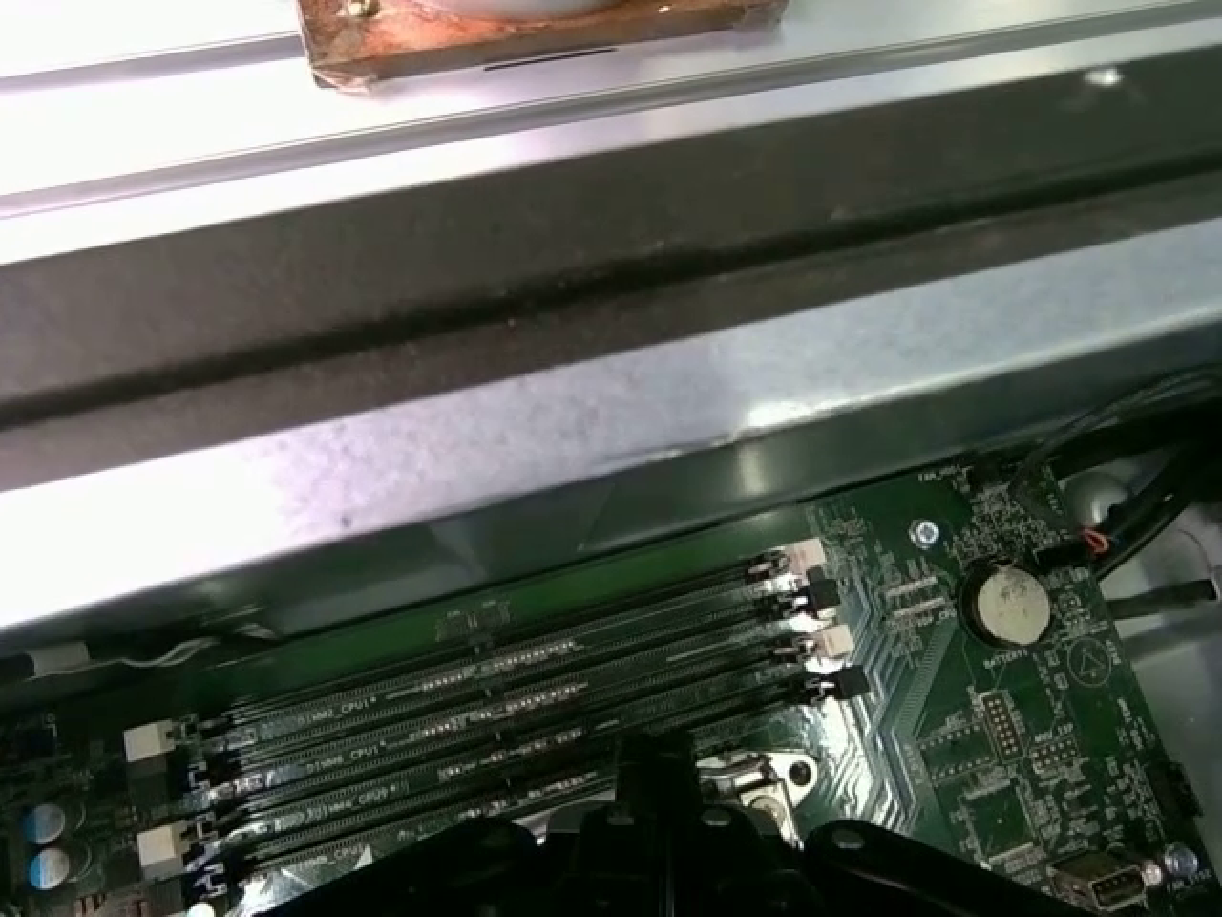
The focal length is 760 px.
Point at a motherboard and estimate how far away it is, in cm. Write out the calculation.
Pixel: (905, 635)
Opposite edges: (107, 691), (1138, 689)
Span in the image = √((1138 − 107)² + (691 − 689)²) = 1031 px
True span ≈ 25.7 cm
Depth = focal length × true span / span in the image = 760 × 25.7 / 1031 = 18.9 cm
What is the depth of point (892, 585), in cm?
19.8
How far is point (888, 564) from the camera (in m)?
0.199
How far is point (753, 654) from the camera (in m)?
0.187
